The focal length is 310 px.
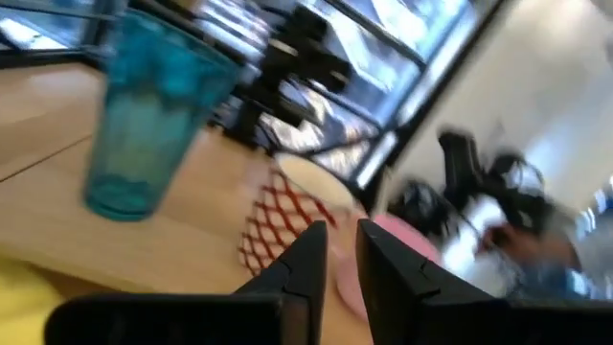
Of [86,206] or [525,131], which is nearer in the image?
[86,206]

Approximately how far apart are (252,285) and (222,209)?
31.5 cm

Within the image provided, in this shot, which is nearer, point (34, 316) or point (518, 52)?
point (34, 316)

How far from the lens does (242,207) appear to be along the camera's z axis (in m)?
0.390

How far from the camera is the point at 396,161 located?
2.550ft

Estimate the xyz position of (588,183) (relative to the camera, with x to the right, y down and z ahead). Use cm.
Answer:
(268.0, 7.3, 294.6)

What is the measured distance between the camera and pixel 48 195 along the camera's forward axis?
0.242 meters

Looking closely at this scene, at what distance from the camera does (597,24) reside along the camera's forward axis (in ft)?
8.997

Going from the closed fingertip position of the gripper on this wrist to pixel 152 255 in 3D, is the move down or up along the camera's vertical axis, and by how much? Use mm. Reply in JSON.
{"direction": "down", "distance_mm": 46}

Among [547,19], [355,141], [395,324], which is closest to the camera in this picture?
[395,324]

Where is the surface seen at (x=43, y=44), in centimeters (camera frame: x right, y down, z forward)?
(-50.0, -24.7, 57.8)

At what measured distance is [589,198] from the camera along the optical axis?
295.9 cm

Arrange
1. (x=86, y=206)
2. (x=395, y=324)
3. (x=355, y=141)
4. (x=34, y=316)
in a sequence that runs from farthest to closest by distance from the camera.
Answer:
(x=355, y=141) > (x=86, y=206) > (x=34, y=316) > (x=395, y=324)

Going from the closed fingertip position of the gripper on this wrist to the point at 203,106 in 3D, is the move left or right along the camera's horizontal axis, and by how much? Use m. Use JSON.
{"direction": "left", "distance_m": 0.099}

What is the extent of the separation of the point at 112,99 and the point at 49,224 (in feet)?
0.337

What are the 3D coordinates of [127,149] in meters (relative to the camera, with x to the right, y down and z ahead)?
(-0.147, -0.022, 0.249)

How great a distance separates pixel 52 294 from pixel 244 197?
8.86 inches

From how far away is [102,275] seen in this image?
0.218m

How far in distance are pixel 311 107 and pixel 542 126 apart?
2992 mm

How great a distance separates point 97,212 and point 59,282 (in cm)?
5.7

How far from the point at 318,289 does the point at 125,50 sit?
237 mm

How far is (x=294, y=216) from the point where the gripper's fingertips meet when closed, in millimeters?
149

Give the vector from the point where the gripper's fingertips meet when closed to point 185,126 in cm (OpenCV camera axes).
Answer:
(-11.5, -6.0, 15.2)

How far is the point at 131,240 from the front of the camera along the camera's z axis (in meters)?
0.254

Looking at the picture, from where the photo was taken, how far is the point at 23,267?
0.219 m

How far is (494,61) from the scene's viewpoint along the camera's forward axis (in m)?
3.096

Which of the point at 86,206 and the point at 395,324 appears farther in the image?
the point at 86,206
